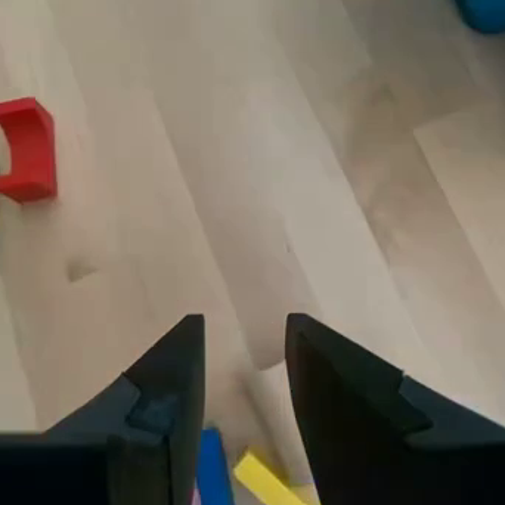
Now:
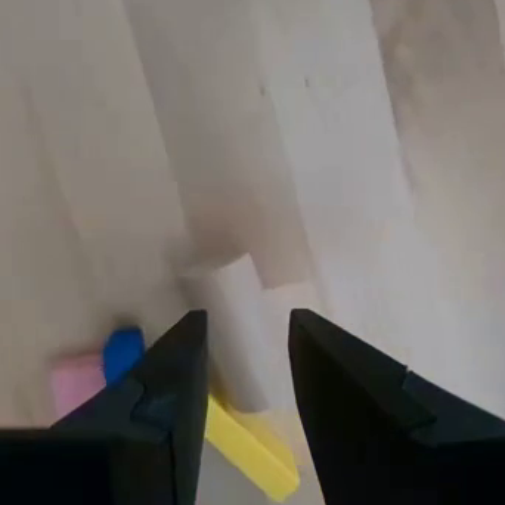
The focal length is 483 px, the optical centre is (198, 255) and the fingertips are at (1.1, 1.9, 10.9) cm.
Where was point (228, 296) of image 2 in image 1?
[277, 391]
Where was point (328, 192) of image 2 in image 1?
[345, 313]
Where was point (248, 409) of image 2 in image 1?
[300, 481]
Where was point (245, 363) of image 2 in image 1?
[293, 442]
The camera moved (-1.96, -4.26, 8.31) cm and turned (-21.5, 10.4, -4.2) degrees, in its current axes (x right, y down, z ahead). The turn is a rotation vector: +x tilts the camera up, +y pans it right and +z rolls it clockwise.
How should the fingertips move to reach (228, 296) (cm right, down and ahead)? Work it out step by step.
Same point in image 1: (277, 391)
Lens distortion: small
Corrected for the turn = (277, 391) rotated by (21.5, -10.4, 4.2) degrees = (183, 207)
Disparity in y = 207 - 296 = -89 px
Pixels from centre = 207 - 255 = -48 px
Depth = (focal length × move down - pixels from centre × move ahead) / disparity = (483 × (-4.26) - (-48) × 8.31) / (-89) = (-2057.58 - (-398.88)) / (-89) = -1658.7 / (-89) = 18.6 cm
Right of the camera = (x - centre x) × depth / focal length = (228 - 198) × 18.6 / 483 = 1.2 cm
Down from the camera = (y - centre y) × depth / focal length = (296 - 255) × 18.6 / 483 = 1.6 cm
Offset = (right, down, depth) - fingertips = (1.2, 1.6, 18.6) - (1.1, 1.9, 10.9) = (0.1, -0.3, 7.7) cm
Between the fingers? no
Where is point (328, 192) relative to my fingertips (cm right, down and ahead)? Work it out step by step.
Same point in image 1: (345, 313)
Lens distortion: small
Corrected for the turn = (345, 313) rotated by (21.5, -10.4, 4.2) degrees = (257, 137)
Disparity in x = 257 - 328 = -71 px
Pixels from centre = 257 - 198 = 59 px
Depth = (focal length × move right - pixels from centre × move ahead) / disparity = (483 × (-1.96) - 59 × 8.31) / (-71) = (-946.68 - 490.29) / (-71) = -1436.97 / (-71) = 20.2 cm
Right of the camera = (x - centre x) × depth / focal length = (328 - 198) × 20.2 / 483 = 5.4 cm
Down from the camera = (y - centre y) × depth / focal length = (192 - 255) × 20.2 / 483 = -2.6 cm
Offset = (right, down, depth) - fingertips = (5.4, -2.6, 20.2) - (1.1, 1.9, 10.9) = (4.3, -4.5, 9.3) cm
Between the fingers? no
